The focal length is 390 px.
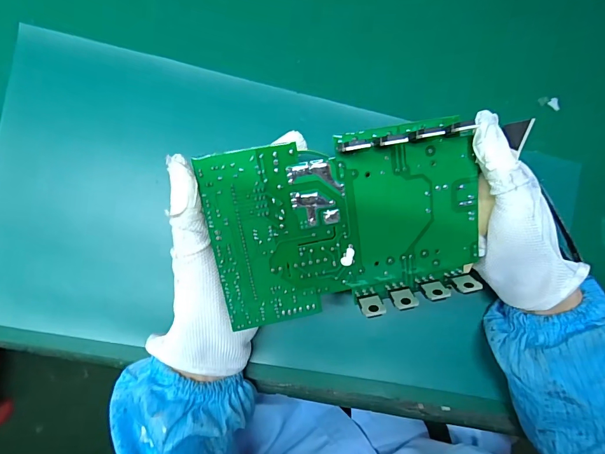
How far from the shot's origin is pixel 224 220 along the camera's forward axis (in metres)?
0.243

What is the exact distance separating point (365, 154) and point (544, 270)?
14.5 centimetres

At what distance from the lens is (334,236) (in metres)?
0.256

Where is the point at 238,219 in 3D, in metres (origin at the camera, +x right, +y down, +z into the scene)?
(-0.039, -0.004, 0.244)

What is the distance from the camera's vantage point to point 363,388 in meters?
0.315

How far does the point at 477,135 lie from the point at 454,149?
16 millimetres

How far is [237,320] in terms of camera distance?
260 millimetres

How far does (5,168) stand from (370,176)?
0.922 feet

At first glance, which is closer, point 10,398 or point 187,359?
point 187,359

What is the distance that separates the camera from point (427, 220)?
262mm

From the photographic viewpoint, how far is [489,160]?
24.3cm

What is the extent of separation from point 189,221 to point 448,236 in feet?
0.564

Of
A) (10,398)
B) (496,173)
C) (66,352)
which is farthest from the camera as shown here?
(10,398)

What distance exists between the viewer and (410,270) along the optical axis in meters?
0.270

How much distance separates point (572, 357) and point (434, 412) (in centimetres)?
11.9

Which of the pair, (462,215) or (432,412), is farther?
(432,412)

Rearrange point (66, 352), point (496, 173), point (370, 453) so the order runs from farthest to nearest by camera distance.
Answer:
point (370, 453)
point (66, 352)
point (496, 173)

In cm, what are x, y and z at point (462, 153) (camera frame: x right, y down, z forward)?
(10.6, -4.8, 25.5)

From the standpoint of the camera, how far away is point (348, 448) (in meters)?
0.340

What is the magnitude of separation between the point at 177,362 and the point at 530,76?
1.452 ft

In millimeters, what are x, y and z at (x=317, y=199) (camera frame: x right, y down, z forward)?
(10, -17, 248)

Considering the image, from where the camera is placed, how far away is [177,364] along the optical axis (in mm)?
258

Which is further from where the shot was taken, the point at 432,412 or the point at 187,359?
the point at 432,412
